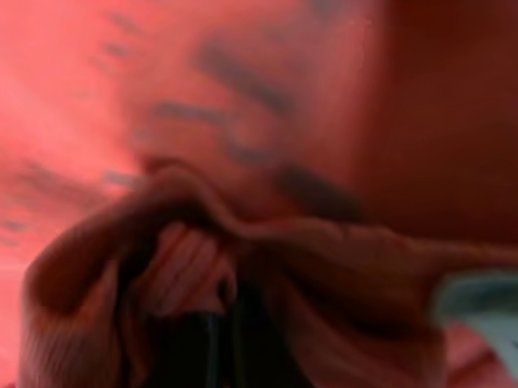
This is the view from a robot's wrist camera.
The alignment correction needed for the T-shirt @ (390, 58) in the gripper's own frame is 3.3 cm to the right and 5.0 cm up.
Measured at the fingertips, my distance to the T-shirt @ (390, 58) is 6.2 cm.
